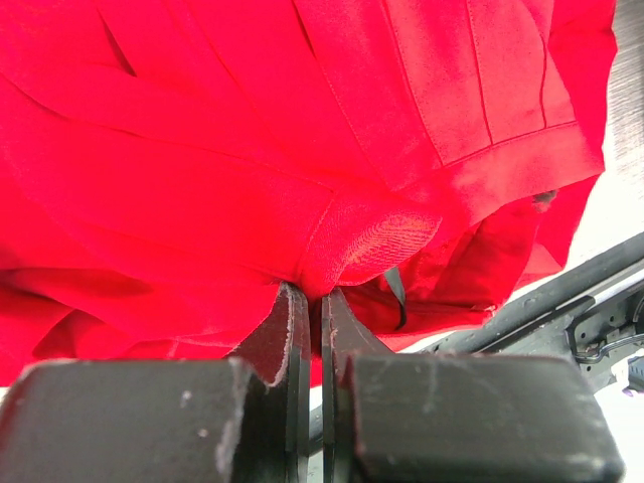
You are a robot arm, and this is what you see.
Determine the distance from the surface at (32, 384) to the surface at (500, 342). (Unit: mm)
407

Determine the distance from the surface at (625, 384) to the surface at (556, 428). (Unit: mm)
539

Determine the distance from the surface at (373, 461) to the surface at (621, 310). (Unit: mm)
489

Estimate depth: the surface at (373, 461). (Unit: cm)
3.1

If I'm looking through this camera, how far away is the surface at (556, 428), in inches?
1.2

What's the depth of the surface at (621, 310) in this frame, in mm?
408

